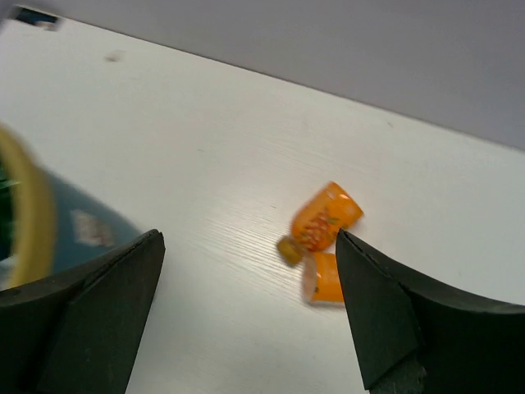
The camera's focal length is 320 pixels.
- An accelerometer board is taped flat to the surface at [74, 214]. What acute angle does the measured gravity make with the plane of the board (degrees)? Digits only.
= 7
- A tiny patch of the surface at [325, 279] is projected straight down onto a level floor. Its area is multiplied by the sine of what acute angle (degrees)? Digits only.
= 77
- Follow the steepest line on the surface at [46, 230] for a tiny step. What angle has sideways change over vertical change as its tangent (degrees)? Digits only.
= 9
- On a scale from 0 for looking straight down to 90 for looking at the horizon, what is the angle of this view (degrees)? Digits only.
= 18
